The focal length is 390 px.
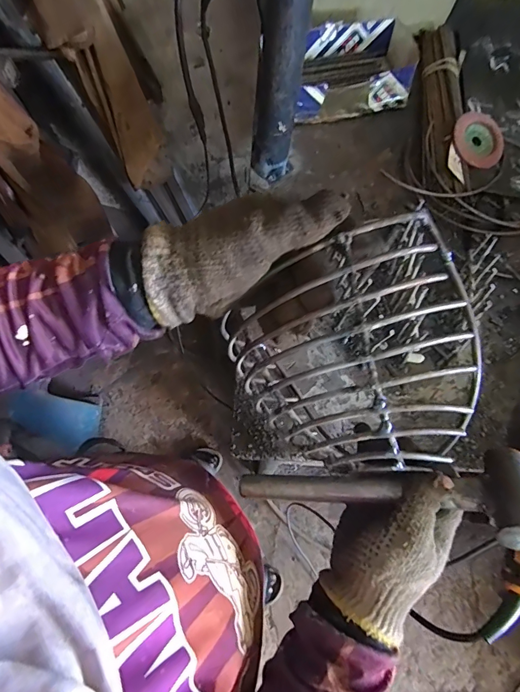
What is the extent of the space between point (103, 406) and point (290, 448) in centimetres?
109.3

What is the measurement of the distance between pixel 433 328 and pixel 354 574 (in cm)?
32.3

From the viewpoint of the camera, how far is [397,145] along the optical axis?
63.0cm

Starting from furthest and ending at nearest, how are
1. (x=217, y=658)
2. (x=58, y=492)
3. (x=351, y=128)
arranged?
(x=351, y=128), (x=217, y=658), (x=58, y=492)

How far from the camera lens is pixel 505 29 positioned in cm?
72.7

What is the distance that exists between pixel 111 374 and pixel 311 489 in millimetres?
1189

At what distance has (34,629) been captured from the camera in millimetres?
174

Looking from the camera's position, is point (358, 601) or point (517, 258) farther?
point (517, 258)

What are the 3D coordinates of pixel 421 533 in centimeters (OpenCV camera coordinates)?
(11.8, 13.7, 28.9)

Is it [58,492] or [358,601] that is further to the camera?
[358,601]

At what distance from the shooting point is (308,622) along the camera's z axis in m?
0.307

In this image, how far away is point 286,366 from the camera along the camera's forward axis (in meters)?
0.477

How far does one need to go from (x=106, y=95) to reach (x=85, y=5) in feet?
0.474

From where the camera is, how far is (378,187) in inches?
23.36

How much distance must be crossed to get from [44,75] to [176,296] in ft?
2.996

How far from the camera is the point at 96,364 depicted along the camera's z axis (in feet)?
4.557

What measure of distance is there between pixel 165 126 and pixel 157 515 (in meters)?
1.121

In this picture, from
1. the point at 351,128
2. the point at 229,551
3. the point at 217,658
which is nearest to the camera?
the point at 217,658

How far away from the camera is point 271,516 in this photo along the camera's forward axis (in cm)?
122.8

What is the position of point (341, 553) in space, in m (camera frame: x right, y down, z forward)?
(0.067, 0.171, 0.326)

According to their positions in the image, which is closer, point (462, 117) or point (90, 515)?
point (90, 515)

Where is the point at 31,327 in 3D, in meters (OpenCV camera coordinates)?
(-0.162, -0.013, 0.281)

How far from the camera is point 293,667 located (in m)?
0.299
